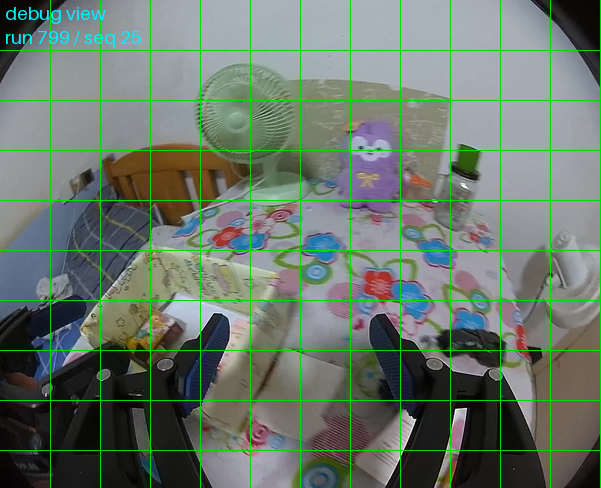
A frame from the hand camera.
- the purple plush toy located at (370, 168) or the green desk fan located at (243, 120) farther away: the purple plush toy
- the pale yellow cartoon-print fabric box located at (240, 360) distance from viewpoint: 16.3 cm
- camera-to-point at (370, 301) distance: 31.2 cm
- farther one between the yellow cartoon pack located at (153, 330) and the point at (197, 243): the point at (197, 243)
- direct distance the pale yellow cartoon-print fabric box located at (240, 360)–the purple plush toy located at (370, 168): 43.8 cm
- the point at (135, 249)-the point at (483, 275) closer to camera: the point at (483, 275)
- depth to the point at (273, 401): 19.8 cm
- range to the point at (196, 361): 7.5 cm
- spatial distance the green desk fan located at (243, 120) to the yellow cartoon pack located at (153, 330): 37.3 cm
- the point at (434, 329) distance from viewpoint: 26.7 cm
